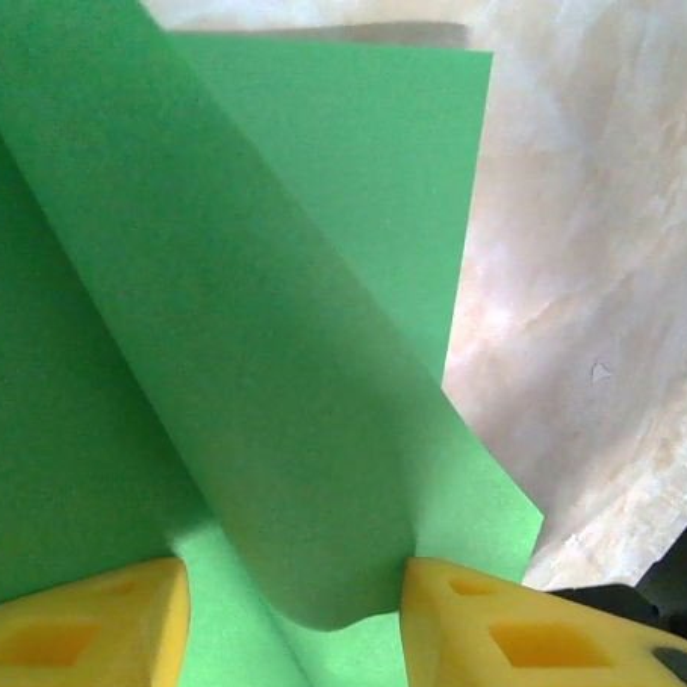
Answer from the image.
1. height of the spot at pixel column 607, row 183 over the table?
~0 mm
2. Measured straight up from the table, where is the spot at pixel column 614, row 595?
~36 mm
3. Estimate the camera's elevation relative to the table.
~66 mm
